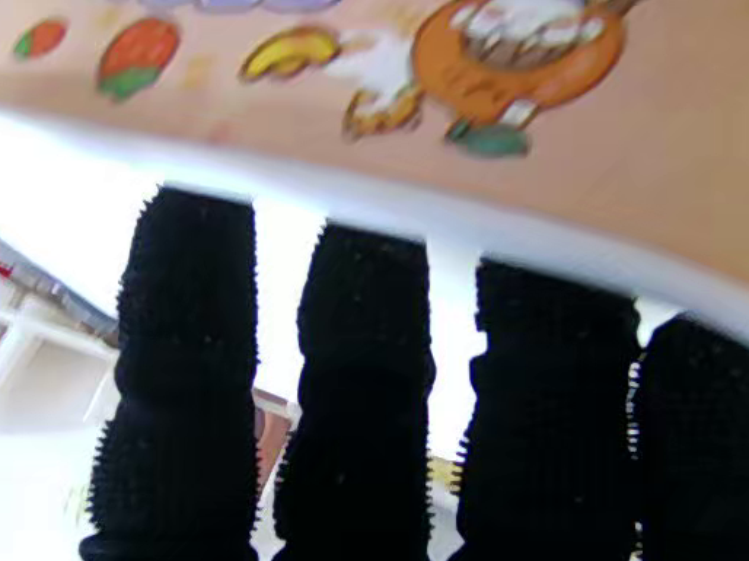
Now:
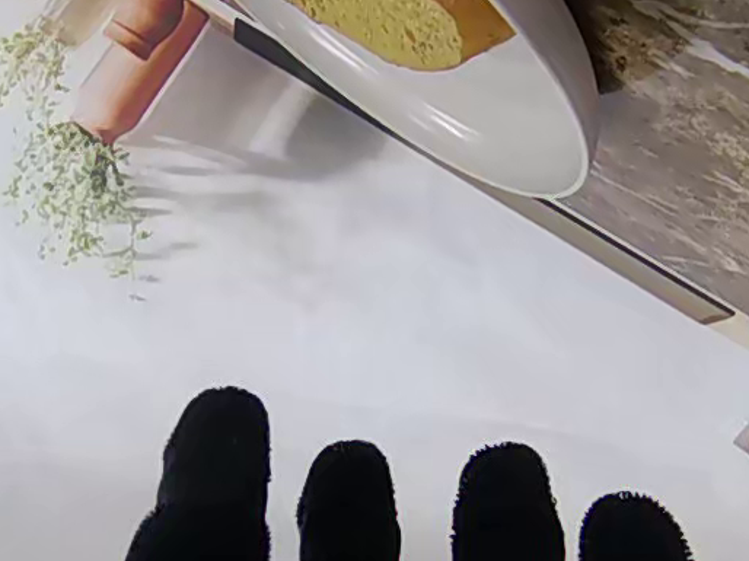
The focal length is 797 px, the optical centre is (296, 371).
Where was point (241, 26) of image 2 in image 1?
hidden
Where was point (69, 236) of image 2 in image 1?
out of view
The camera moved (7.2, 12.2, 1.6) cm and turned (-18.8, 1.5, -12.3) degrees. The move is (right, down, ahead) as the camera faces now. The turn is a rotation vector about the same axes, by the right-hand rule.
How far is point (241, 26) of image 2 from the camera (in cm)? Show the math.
Match in image 1: hidden, so can't triangulate
Depth by eye ≈ 68.8 cm
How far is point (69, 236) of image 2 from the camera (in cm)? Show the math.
Match in image 1: out of view, so can't triangulate
Depth by eye ≈ 76.2 cm
